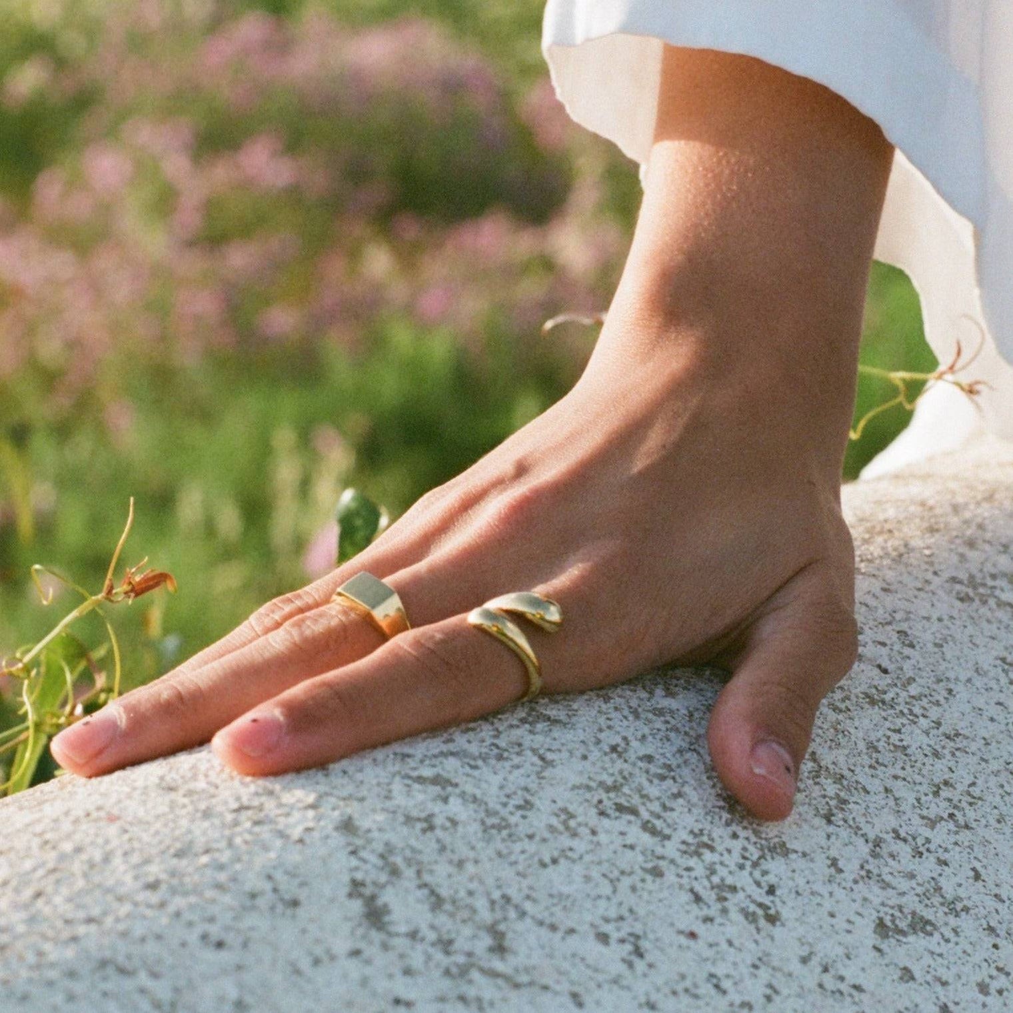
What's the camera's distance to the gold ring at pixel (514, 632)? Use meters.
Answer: 0.371 meters
